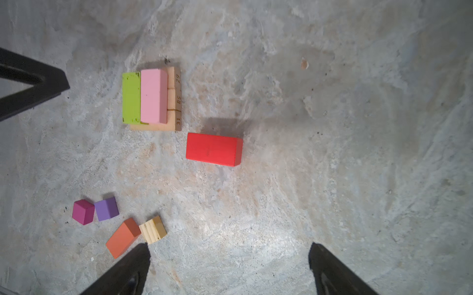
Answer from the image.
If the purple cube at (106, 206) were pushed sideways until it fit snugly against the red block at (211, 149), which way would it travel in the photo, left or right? right
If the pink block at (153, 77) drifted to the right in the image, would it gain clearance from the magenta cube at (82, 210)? yes
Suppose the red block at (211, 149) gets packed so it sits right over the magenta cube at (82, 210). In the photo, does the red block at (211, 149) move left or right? left
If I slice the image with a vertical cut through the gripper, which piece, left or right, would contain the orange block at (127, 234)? left
